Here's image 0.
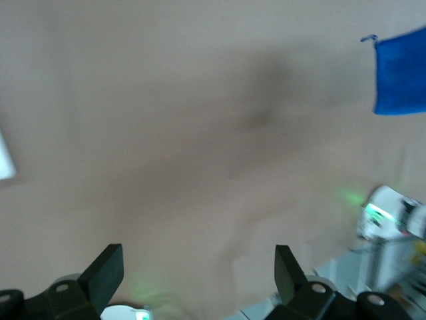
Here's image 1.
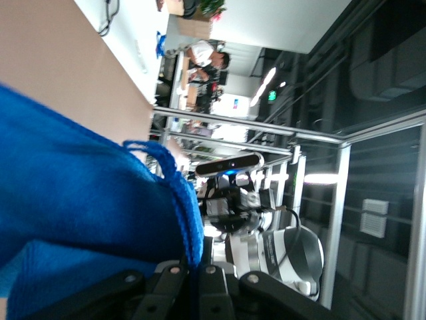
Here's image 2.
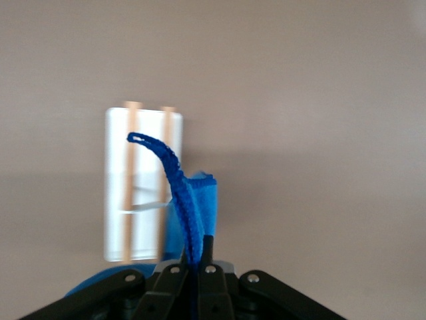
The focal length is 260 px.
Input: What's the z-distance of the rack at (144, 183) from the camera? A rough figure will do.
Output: 15in
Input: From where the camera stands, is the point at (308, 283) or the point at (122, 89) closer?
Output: the point at (122, 89)
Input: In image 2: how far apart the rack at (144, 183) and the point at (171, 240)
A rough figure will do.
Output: 4in
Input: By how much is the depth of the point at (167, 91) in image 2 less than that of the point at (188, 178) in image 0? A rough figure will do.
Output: 9in
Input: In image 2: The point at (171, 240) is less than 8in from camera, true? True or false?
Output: false
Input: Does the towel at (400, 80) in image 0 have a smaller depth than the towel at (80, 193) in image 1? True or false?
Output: false
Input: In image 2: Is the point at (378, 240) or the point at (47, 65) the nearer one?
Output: the point at (47, 65)
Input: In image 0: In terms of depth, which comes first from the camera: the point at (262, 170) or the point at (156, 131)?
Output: the point at (156, 131)
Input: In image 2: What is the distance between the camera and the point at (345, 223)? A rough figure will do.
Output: 21in
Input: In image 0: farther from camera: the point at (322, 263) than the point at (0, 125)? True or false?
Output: true
